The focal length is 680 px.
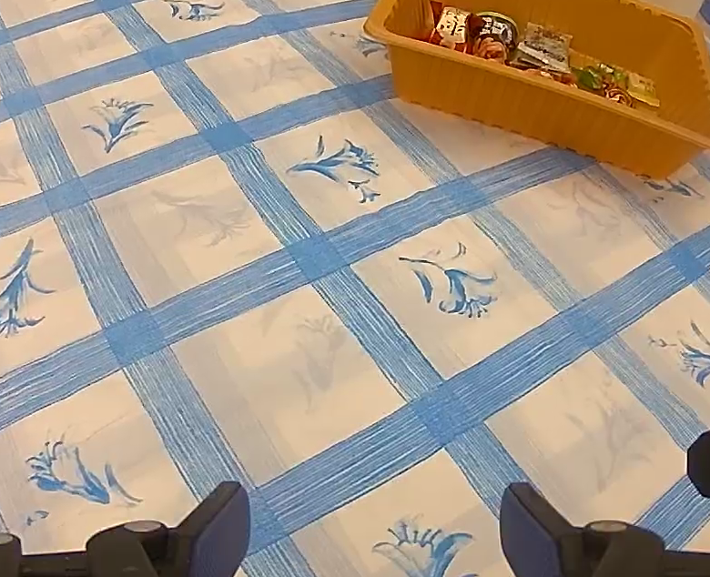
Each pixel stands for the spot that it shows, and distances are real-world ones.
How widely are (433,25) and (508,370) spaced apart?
0.35 metres

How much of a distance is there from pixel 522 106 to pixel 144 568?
17.28 inches

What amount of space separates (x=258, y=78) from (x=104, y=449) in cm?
30.7

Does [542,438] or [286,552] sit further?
[542,438]

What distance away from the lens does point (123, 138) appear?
43.6 centimetres

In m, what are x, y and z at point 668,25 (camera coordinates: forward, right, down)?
(0.546, 0.286, -0.248)

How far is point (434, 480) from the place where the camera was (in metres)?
0.31

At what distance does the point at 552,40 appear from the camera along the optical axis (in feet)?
1.76

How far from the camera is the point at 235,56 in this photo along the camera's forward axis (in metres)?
0.51

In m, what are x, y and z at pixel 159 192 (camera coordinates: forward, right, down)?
(0.409, -0.121, -0.061)

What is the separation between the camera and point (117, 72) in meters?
0.48

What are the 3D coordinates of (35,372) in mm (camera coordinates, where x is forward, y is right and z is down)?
(321, -165, 41)

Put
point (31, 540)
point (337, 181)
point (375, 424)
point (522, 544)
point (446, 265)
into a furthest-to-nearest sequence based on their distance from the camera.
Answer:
point (337, 181) → point (446, 265) → point (375, 424) → point (31, 540) → point (522, 544)

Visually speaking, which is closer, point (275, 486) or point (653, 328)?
point (275, 486)

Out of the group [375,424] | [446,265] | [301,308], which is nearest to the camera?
[375,424]

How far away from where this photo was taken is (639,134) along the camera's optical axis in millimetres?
445

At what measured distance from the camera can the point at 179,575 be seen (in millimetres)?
94

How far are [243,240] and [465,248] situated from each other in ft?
0.43

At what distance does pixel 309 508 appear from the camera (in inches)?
11.71

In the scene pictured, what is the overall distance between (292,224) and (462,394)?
0.14 meters

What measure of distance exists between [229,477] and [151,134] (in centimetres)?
25.1

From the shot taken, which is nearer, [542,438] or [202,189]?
[542,438]

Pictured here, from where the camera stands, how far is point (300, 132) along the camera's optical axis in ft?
1.50
